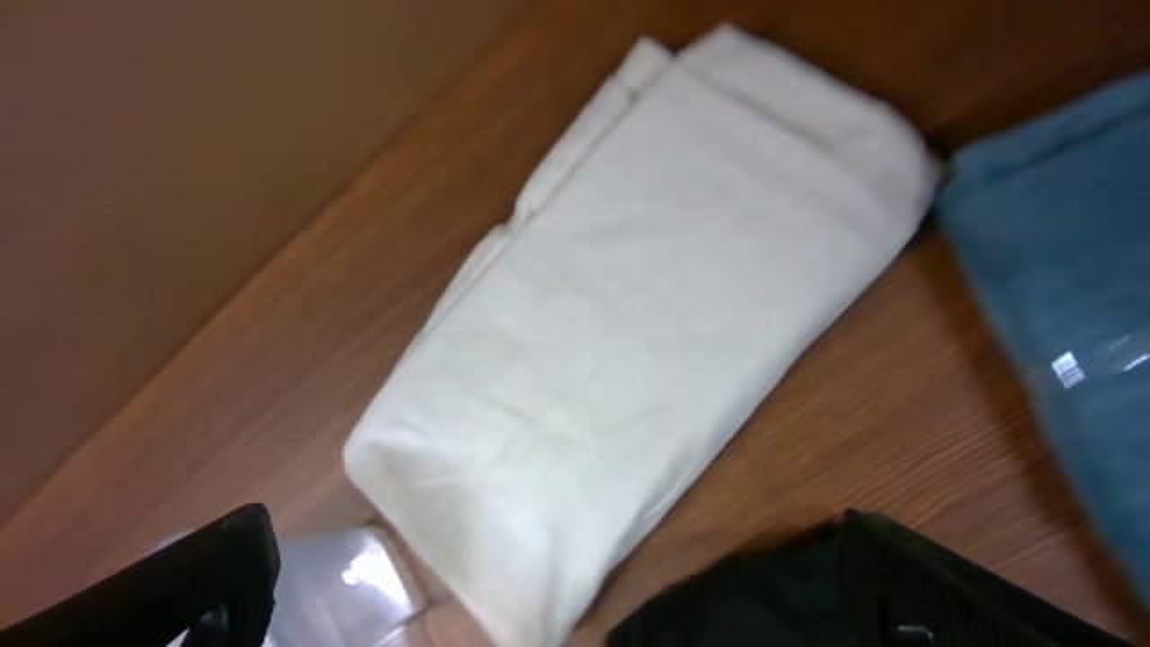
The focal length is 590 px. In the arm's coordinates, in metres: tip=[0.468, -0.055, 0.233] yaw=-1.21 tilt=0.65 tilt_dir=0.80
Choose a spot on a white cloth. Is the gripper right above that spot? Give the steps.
White cloth: at (721, 205)
Going straight down, the gripper lands at: (701, 451)
Error right in the picture ≈ 0.014 m
Error up in the picture ≈ 0.126 m
Picture right, in the arm's axes = (cos(yaw), sin(yaw)) = (cos(-1.21), sin(-1.21)) = (0.353, -0.936)
Picture up, in the arm's axes = (-sin(yaw), cos(yaw)) = (0.936, 0.353)
Move = error right × picture right + error up × picture up = 0.014 × (0.353, -0.936) + 0.126 × (0.936, 0.353) = (0.123, 0.031) m
New position = tip + move = (0.468, -0.055) + (0.123, 0.031) = (0.591, -0.024) m
Distance to move = √(0.123² + 0.031²) = 0.127 m
Lined up (within 0.02 m)? 0.127 ≥ 0.02, so no
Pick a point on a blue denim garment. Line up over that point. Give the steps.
Blue denim garment: at (1044, 203)
Going straight down, the gripper lands at: (701, 451)
Error right in the picture ≈ 0.153 m
Error up in the picture ≈ 0.111 m
Picture right, in the arm's axes = (cos(yaw), sin(yaw)) = (cos(-1.21), sin(-1.21)) = (0.353, -0.936)
Picture up, in the arm's axes = (-sin(yaw), cos(yaw)) = (0.936, 0.353)
Move = error right × picture right + error up × picture up = 0.153 × (0.353, -0.936) + 0.111 × (0.936, 0.353) = (0.158, -0.104) m
New position = tip + move = (0.468, -0.055) + (0.158, -0.104) = (0.626, -0.159) m
Distance to move = √(0.158² + (-0.104)²) = 0.189 m
Lined up before moving (within 0.02 m)? 0.189 ≥ 0.02, so no
